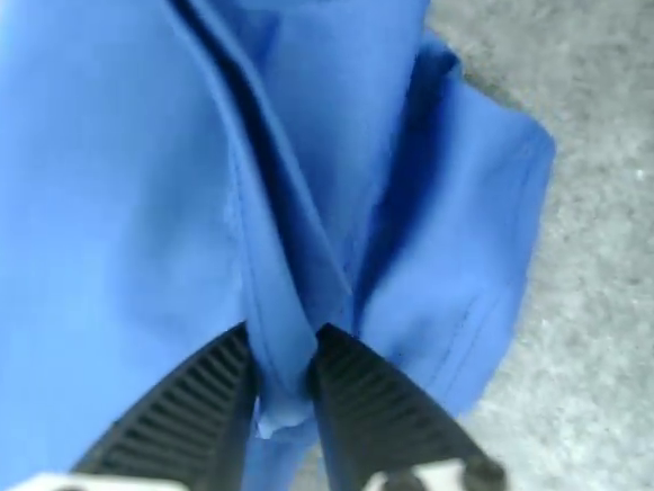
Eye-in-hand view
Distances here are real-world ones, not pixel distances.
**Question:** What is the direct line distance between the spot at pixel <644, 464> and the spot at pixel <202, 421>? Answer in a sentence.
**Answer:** I'd say 165 mm.

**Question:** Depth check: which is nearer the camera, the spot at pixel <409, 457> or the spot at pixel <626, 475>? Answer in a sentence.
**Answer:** The spot at pixel <409, 457> is in front.

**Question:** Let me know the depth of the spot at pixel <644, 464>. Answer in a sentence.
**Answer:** I'd say 182 mm.

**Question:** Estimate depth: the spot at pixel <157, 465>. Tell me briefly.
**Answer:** Estimated at 82 mm.

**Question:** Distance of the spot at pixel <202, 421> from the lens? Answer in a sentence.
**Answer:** I'd say 93 mm.

